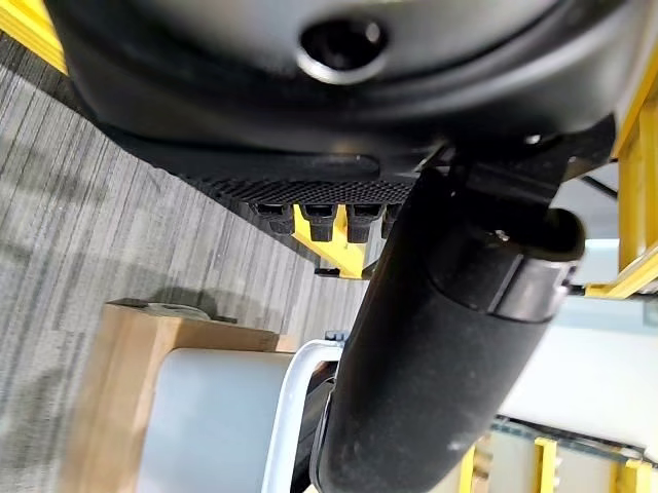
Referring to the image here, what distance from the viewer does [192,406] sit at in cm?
48.6

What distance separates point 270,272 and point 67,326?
565mm

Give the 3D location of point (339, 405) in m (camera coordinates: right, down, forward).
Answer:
(-0.001, 0.039, 0.085)

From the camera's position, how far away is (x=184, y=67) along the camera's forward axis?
0.159 feet

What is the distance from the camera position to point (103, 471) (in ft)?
1.721

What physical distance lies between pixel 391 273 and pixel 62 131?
748mm

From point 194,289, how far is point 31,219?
0.361 m

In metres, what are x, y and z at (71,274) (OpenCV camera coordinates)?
(-0.519, 0.023, 0.592)

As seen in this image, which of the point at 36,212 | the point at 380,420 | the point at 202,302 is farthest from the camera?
the point at 202,302

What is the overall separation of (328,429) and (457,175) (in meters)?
0.077

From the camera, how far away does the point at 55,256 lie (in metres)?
0.567

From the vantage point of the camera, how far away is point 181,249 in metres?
0.785

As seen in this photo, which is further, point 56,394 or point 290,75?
point 56,394

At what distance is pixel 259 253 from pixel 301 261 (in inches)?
9.41

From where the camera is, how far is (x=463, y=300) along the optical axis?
62 mm

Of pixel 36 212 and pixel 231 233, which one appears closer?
pixel 36 212

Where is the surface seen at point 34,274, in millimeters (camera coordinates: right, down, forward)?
(-546, 21, 544)

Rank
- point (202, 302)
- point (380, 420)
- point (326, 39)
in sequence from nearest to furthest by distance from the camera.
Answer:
1. point (326, 39)
2. point (380, 420)
3. point (202, 302)

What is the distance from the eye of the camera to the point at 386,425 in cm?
7.8

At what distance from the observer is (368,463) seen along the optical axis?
83mm

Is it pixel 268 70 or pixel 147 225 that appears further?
pixel 147 225

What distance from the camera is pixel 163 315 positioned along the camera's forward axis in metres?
0.569

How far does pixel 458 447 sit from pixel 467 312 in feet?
0.128
